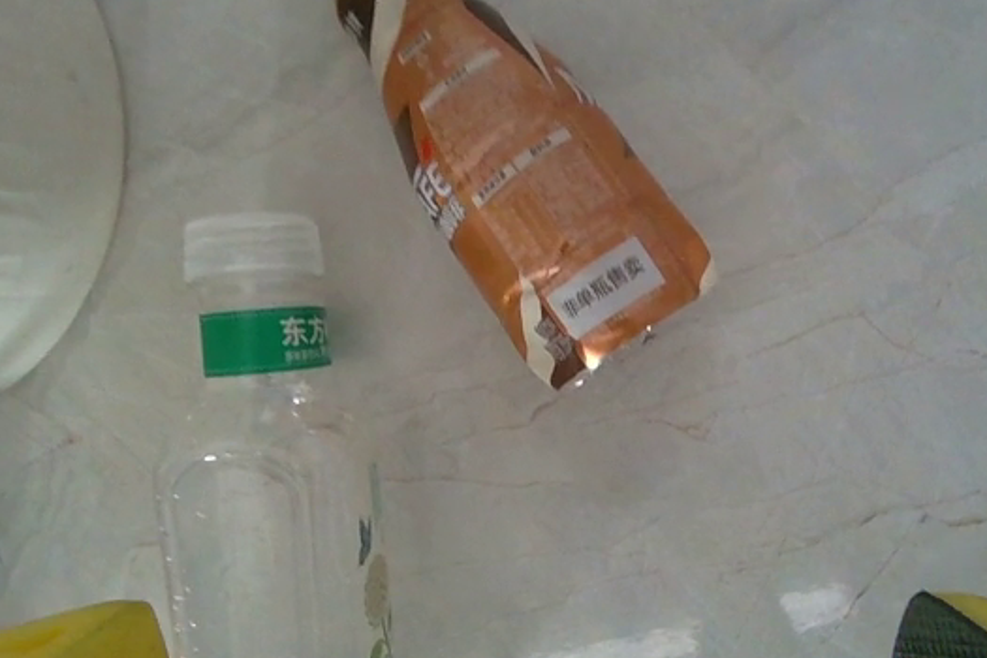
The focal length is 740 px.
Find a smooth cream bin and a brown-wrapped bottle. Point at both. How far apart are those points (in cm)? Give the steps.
Smooth cream bin: pixel (0, 185), depth ~ 19.6 cm
Brown-wrapped bottle: pixel (527, 185), depth ~ 18.7 cm
Gap across the image ~ 14.1 cm
Depth gap = 19.6 - 18.7 = 0.9 cm
Total distance = sqrt(gap across the image**2 + depth gap**2) = sqrt(14.1**2 + 0.9**2) = 14.1 cm
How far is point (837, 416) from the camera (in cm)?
24.1
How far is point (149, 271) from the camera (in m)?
0.262
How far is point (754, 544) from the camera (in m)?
0.247
